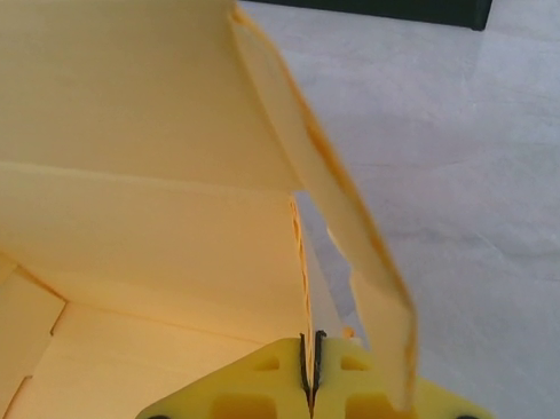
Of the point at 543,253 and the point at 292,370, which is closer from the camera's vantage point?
the point at 292,370

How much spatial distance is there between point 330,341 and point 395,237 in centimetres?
13.5

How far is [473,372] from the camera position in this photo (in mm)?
179

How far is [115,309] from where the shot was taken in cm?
22.7

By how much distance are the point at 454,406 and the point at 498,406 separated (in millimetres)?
132

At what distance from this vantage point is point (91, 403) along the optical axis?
0.209 m

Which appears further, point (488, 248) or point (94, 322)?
point (94, 322)

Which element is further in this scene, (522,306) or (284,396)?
(522,306)

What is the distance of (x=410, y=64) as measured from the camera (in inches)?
10.60

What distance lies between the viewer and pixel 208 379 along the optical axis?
0.075 m

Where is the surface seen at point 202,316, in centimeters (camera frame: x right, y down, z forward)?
(-3.3, 4.6, 19.7)

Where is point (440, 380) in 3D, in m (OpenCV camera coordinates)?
(0.065, 0.069, 0.180)

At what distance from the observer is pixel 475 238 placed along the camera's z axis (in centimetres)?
20.6

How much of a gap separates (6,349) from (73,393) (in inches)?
1.40

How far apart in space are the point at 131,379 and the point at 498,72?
0.255 m

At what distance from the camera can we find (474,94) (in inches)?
9.80

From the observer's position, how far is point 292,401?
2.64 inches
